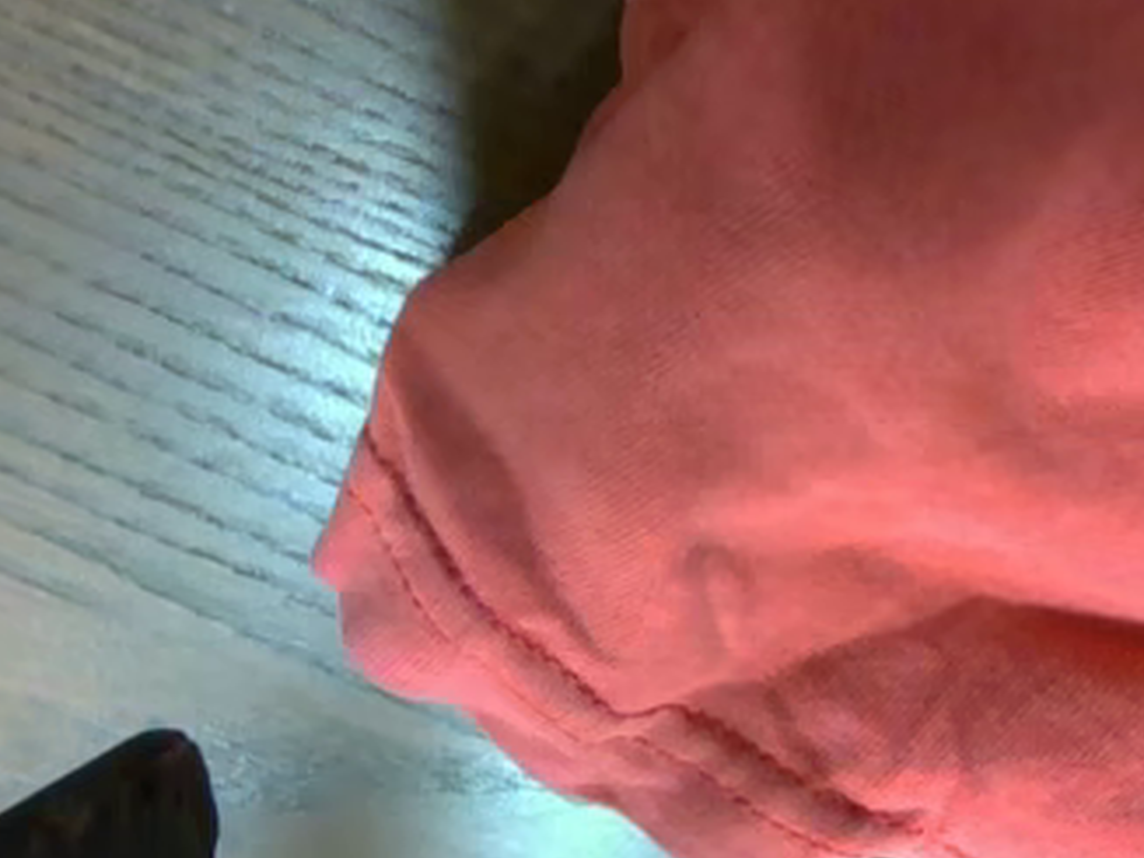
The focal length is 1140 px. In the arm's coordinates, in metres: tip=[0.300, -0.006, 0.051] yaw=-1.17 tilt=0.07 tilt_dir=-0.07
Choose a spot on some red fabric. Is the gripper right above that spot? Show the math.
Red fabric: at (1131, 344)
Spot straight below the gripper: (691, 527)
Error right in the image: about 0.048 m
Error up in the image: about 0.024 m
Image right, in the arm's axes = (cos(yaw), sin(yaw)) = (cos(-1.17), sin(-1.17)) = (0.390, -0.921)
Image up, in the arm's axes = (-sin(yaw), cos(yaw)) = (0.921, 0.390)
Move = error right * image right + error up * image up = 0.048 * (0.390, -0.921) + 0.024 * (0.921, 0.390) = (0.041, -0.035) m
New position = tip + move = (0.300, -0.006) + (0.041, -0.035) = (0.341, -0.041) m
Distance to move = sqrt(0.041^2 + (-0.035)^2) = 0.054 m
Lined up (within 0.02 m)? 0.054 >= 0.02, so no
